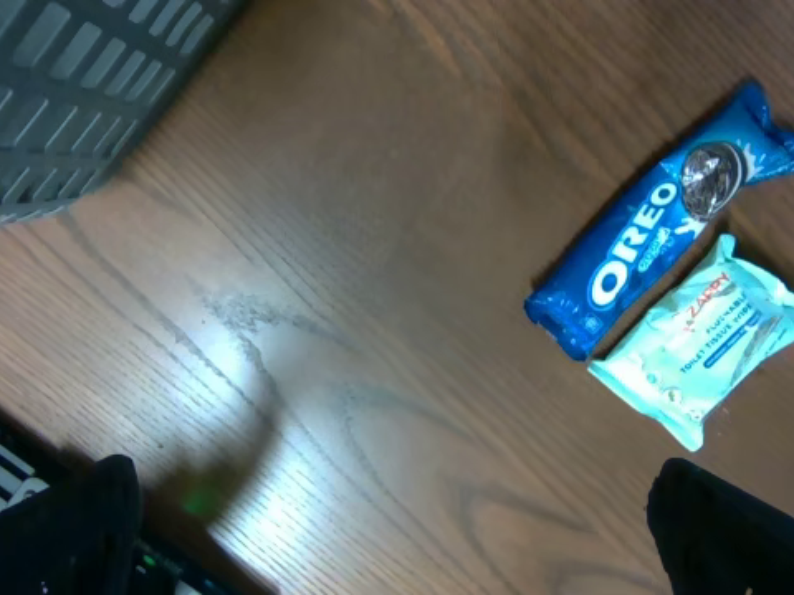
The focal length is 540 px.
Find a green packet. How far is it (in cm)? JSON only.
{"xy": [730, 316], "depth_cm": 32.3}
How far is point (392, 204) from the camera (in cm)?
35.6
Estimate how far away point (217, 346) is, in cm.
37.2
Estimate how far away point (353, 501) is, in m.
0.388
